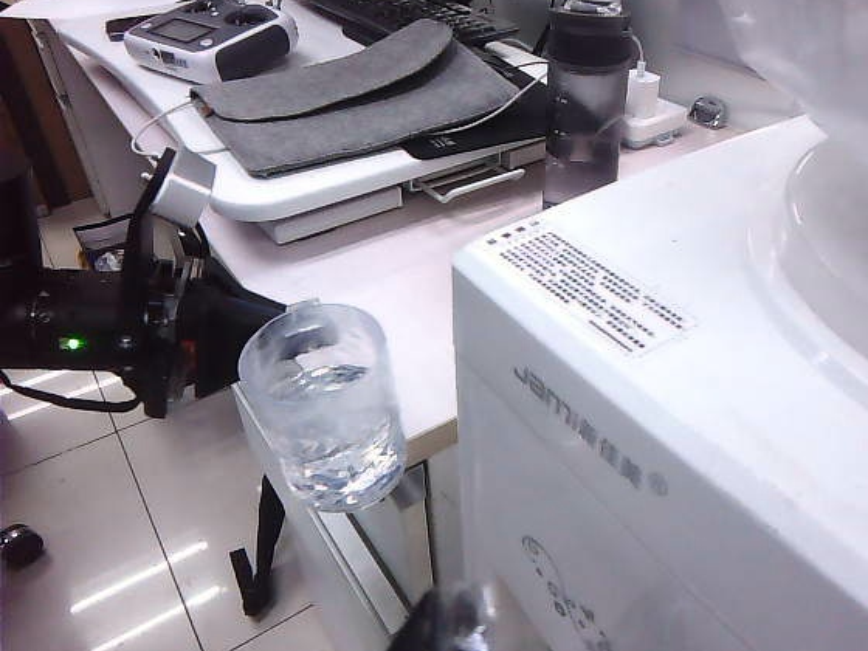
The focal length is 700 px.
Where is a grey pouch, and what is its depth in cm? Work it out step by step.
Location: (414, 82)
Endpoints: (220, 138), (481, 60)
Size in pixels = √((481 - 220)² + (138 - 60)²) = 272 px
Actual size ≈ 27.9 cm
Depth = focal length × actual size / size in pixels = 700 × 27.9 / 272 = 71.8 cm
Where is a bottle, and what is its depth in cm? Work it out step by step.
Location: (591, 47)
Endpoints: (551, 94), (625, 96)
Size in pixels = √((625 - 551)² + (96 - 94)²) = 74 px
Actual size ≈ 6.3 cm
Depth = focal length × actual size / size in pixels = 700 × 6.3 / 74 = 59.6 cm
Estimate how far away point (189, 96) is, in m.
0.761
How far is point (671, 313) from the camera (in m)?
0.216
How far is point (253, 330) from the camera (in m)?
0.417
